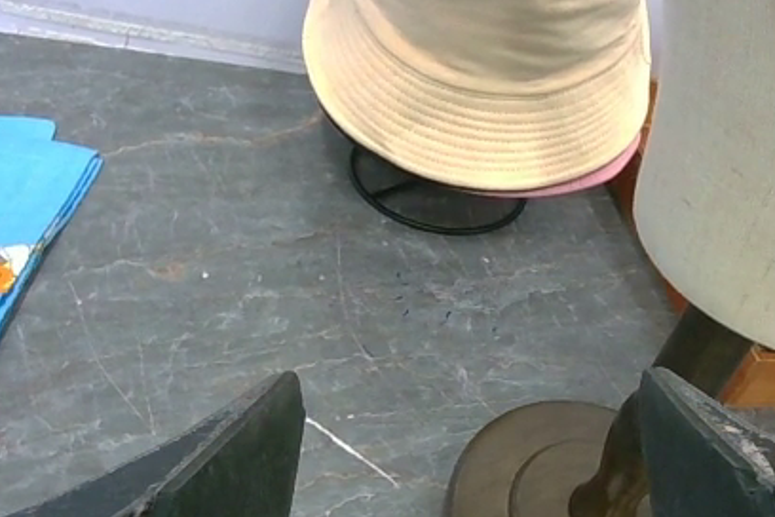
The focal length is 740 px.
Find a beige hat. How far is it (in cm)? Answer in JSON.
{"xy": [479, 35], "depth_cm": 42.6}
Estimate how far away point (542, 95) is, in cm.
46.7
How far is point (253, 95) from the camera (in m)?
0.62
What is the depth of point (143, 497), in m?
0.09
